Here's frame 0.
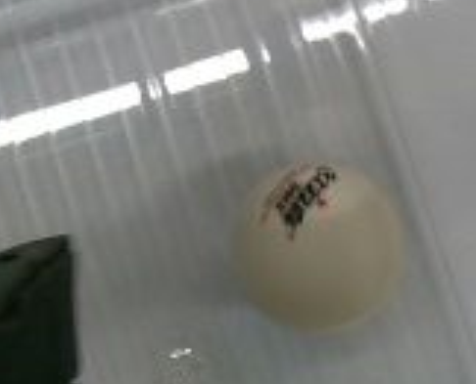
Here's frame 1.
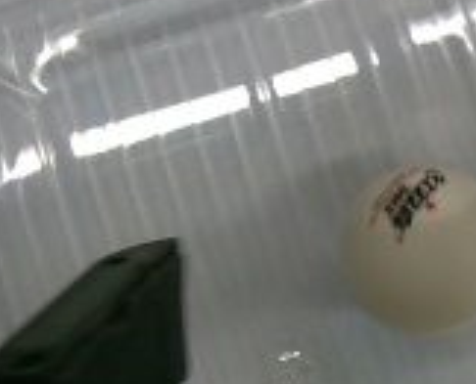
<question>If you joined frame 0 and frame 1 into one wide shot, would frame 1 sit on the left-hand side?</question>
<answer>Yes.</answer>
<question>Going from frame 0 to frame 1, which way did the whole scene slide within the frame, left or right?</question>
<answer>Right.</answer>
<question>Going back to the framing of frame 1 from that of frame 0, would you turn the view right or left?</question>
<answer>Left.</answer>
